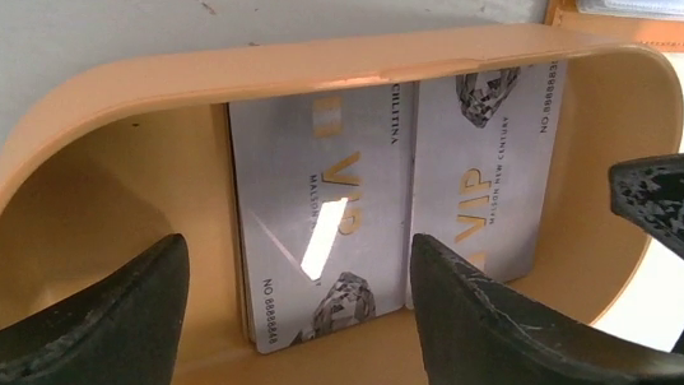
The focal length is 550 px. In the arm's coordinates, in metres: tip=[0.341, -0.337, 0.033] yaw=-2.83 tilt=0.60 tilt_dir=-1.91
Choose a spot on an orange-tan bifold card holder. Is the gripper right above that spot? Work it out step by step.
Orange-tan bifold card holder: pixel (676, 36)
Spot straight below the gripper: (288, 231)
Gap right in the picture ~ 0.158 m
Gap up in the picture ~ 0.043 m
Picture right, in the arm's axes = (cos(yaw), sin(yaw)) = (cos(-2.83), sin(-2.83)) = (-0.952, -0.307)
Picture up, in the arm's axes = (-sin(yaw), cos(yaw)) = (0.307, -0.952)
Move = gap right * picture right + gap up * picture up = 0.158 * (-0.952, -0.307) + 0.043 * (0.307, -0.952) = (-0.137, -0.089) m
Goal = tip + move = (0.341, -0.337) + (-0.137, -0.089) = (0.204, -0.426) m
Distance to move = sqrt((-0.137)**2 + (-0.089)**2) = 0.163 m
Lined up (within 0.02 m)? 0.163 >= 0.02, so no
